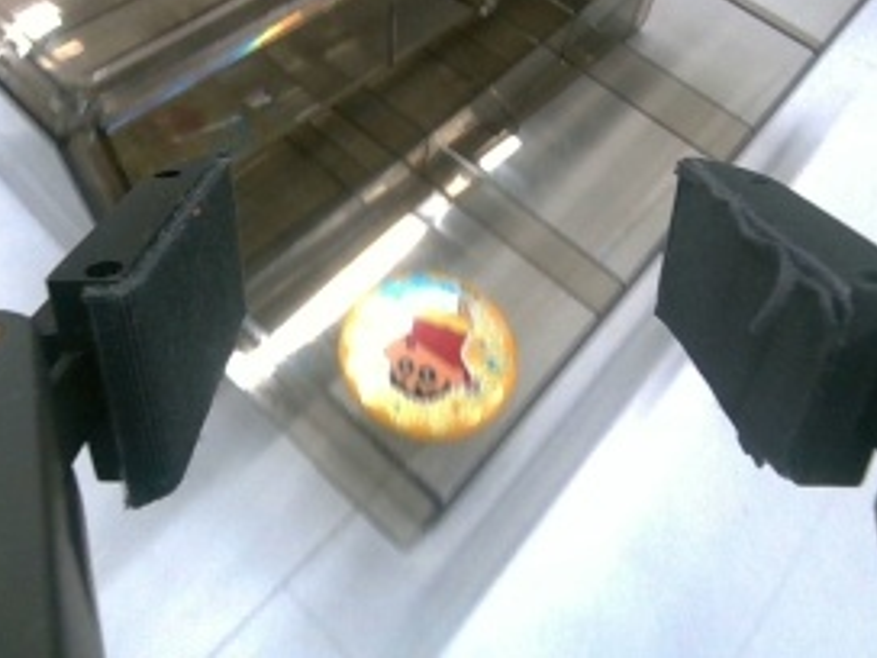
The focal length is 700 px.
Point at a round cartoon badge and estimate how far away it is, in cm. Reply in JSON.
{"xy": [427, 343], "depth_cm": 17.0}
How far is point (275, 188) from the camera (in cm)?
24.3
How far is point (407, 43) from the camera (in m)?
0.178
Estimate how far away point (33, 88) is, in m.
0.122
